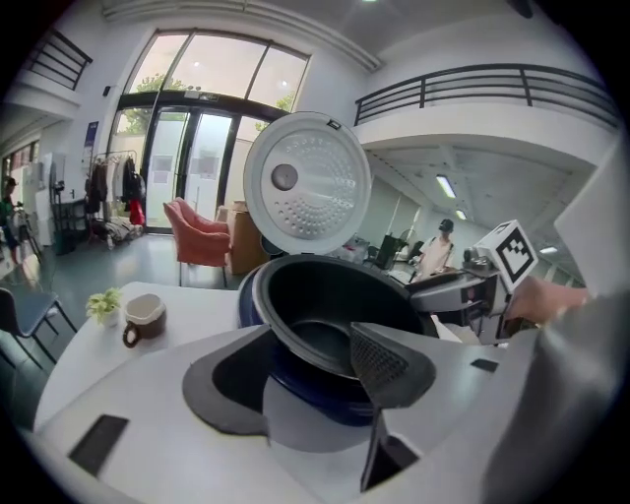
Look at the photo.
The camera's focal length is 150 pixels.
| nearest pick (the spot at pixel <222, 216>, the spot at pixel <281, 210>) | spot at pixel <281, 210> |
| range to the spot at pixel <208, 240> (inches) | 49 |
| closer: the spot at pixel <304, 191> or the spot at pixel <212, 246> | spot at pixel <304, 191> |
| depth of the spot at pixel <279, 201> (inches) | 10 |
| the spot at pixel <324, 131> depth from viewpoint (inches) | 9 |
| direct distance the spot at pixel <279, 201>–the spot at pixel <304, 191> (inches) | 2 |
